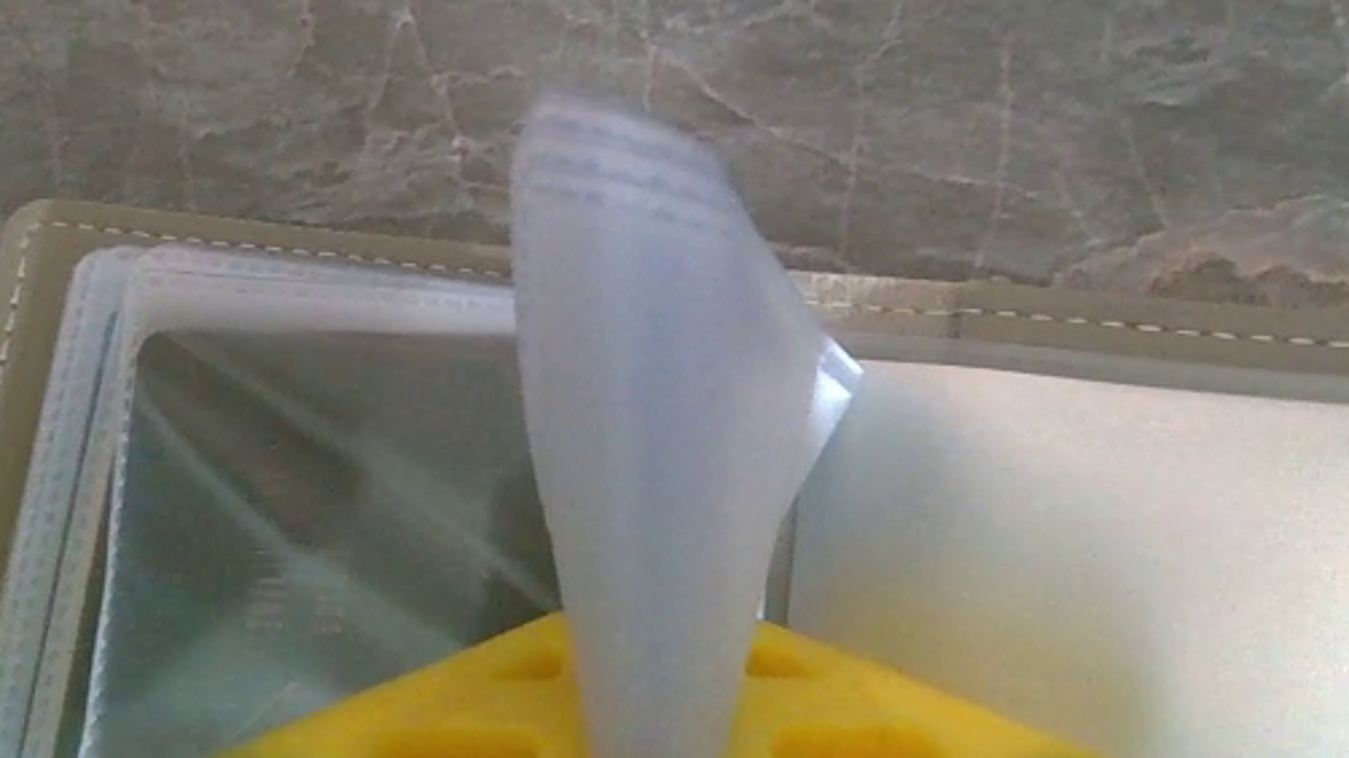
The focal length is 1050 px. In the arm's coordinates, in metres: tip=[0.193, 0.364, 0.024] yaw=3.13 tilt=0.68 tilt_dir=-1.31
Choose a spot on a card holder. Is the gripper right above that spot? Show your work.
Card holder: at (1183, 331)
Spot straight below the gripper: (678, 648)
Error right in the picture ≈ 0.049 m
Error up in the picture ≈ 0.030 m
Picture right, in the arm's axes = (cos(yaw), sin(yaw)) = (cos(3.13), sin(3.13)) = (-1.000, 0.012)
Picture up, in the arm's axes = (-sin(yaw), cos(yaw)) = (-0.012, -1.000)
Move = error right × picture right + error up × picture up = 0.049 × (-1.000, 0.012) + 0.030 × (-0.012, -1.000) = (-0.049, -0.029) m
Goal = tip + move = (0.193, 0.364) + (-0.049, -0.029) = (0.144, 0.335) m
Length of the move = √((-0.049)² + (-0.029)²) = 0.057 m
Lined up (within 0.02 m)? 0.057 ≥ 0.02, so no
